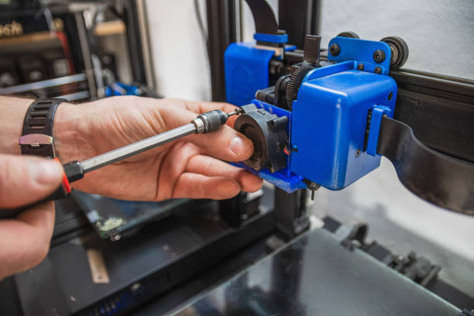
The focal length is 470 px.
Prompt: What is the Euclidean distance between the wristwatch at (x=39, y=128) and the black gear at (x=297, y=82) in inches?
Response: 8.5 in.

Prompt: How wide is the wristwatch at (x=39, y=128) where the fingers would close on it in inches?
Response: 1.0 in.

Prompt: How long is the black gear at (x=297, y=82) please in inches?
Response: 1.4 in.

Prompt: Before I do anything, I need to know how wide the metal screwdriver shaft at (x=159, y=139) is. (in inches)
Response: 0.3 in.

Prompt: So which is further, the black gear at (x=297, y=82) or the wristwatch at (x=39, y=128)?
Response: The wristwatch.

